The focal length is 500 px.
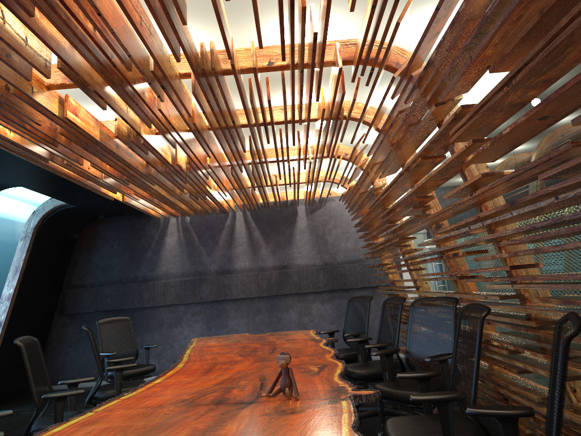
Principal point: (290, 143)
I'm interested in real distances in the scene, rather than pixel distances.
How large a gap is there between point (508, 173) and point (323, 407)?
1.70 m

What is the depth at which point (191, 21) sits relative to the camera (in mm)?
4050

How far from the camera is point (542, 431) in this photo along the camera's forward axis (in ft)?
11.4

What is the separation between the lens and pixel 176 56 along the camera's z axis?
3217 mm

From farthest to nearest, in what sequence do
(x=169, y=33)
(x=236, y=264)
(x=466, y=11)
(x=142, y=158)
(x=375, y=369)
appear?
(x=236, y=264)
(x=142, y=158)
(x=375, y=369)
(x=169, y=33)
(x=466, y=11)

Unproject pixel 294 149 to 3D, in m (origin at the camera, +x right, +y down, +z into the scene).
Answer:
(0.05, 0.08, 6.83)

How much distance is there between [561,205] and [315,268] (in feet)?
24.5

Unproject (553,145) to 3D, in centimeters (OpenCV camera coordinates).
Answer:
(229, 2, 433)

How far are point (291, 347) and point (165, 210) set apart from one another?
14.7 ft

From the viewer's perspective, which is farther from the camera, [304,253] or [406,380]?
[304,253]

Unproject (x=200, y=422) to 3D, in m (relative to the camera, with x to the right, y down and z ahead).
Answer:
(-0.45, 1.39, 2.48)

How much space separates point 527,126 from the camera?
7.98 feet

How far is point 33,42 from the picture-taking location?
10.4ft

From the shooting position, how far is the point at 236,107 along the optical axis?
6.01 metres

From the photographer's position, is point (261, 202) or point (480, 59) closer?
point (480, 59)

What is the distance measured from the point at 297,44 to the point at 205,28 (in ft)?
2.70

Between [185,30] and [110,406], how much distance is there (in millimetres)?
2374

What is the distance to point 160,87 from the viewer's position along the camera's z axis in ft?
12.6

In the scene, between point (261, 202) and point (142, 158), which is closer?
point (142, 158)

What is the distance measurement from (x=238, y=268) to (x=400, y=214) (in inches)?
206

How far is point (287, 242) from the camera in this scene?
31.9 ft

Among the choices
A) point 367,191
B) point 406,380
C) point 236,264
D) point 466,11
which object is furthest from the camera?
point 236,264

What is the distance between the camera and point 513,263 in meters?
3.46
